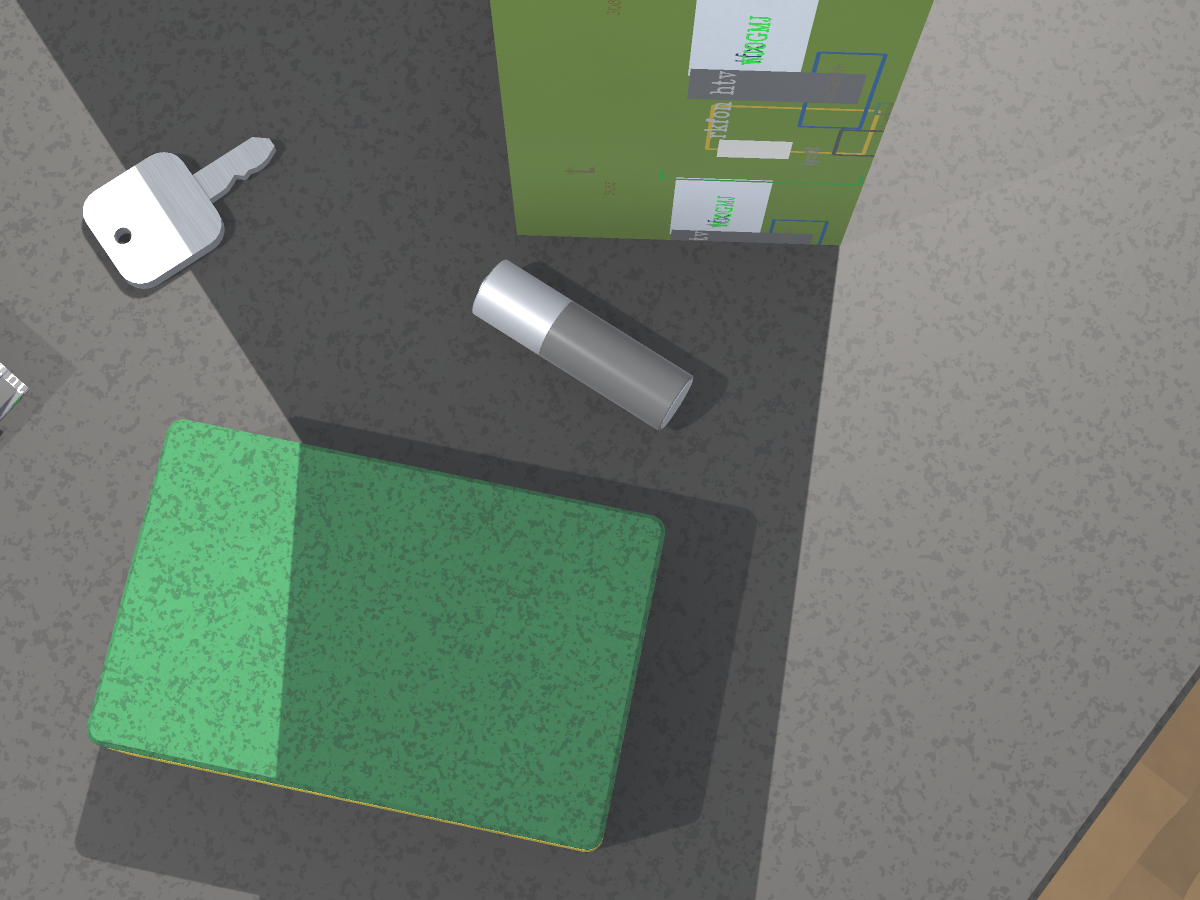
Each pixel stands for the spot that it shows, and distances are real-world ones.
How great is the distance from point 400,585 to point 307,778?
43 mm

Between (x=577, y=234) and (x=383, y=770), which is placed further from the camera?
(x=577, y=234)

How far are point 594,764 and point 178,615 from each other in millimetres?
89

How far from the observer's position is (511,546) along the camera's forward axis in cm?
37.8

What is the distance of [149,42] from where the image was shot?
435 millimetres

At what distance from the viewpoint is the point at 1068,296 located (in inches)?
16.58

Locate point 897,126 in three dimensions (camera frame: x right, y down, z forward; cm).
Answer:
(6.9, -7.5, 43.1)

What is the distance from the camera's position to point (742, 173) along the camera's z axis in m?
0.383

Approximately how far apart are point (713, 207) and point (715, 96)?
0.058 m

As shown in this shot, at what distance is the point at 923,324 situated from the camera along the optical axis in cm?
42.0

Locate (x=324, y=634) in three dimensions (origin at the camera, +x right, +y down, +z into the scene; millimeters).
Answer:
(-56, 37, 374)

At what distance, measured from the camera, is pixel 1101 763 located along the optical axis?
397 mm

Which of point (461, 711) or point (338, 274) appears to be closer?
point (461, 711)

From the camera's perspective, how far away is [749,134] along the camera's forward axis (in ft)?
1.192

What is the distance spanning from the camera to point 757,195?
39.5cm

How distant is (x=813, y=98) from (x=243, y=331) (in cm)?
14.6

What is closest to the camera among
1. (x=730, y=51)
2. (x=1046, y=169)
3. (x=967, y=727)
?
(x=730, y=51)
